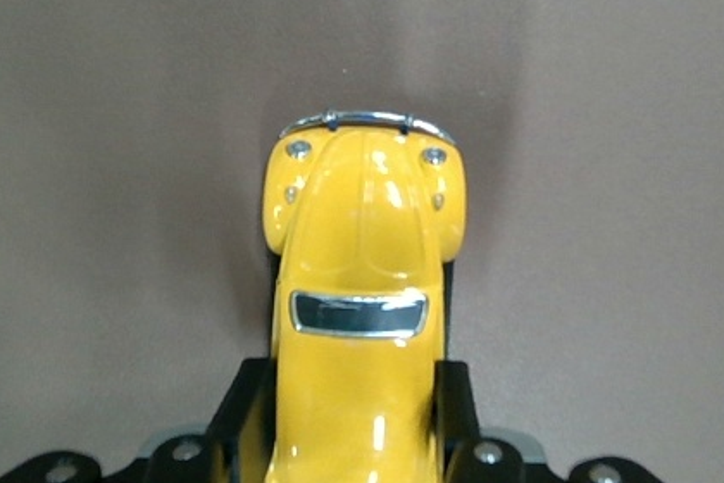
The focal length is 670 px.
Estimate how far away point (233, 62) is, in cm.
15.7
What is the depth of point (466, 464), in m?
0.11
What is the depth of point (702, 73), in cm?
16.9
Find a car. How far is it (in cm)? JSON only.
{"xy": [362, 309], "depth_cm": 14.4}
